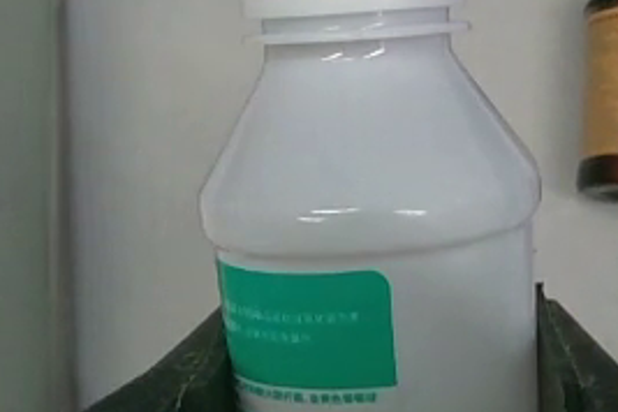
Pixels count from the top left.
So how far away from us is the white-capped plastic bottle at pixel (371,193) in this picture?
roughly 10.1 centimetres
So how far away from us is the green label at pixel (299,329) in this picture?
roughly 10.4 centimetres
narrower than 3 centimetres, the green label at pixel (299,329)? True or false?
true
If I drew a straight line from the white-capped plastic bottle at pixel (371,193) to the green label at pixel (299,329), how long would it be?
roughly 1.8 centimetres
